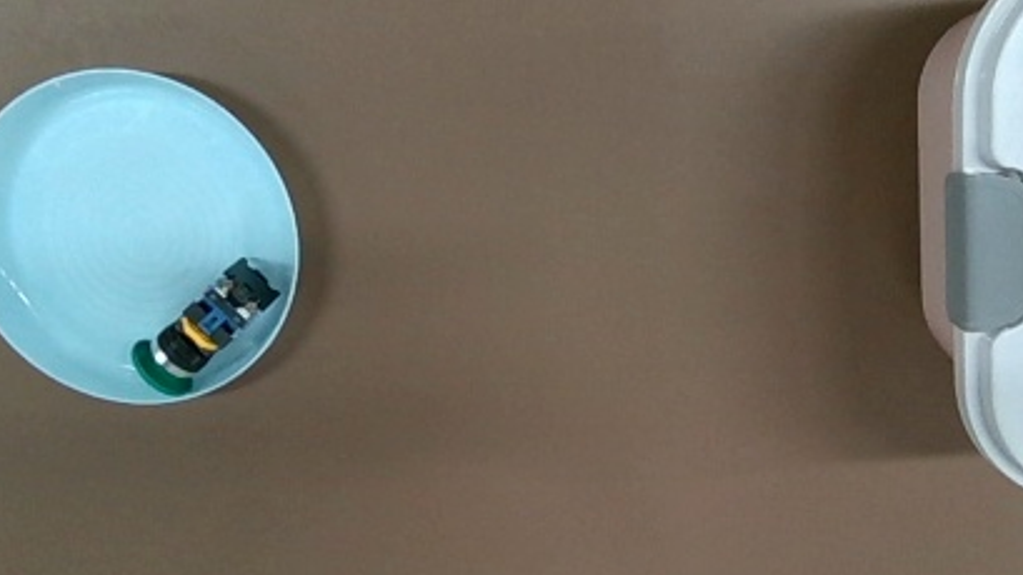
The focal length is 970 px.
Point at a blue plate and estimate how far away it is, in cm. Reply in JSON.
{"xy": [116, 188], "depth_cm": 53.5}
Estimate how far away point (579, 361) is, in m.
0.56
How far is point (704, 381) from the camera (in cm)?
56.1
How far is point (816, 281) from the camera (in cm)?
54.7
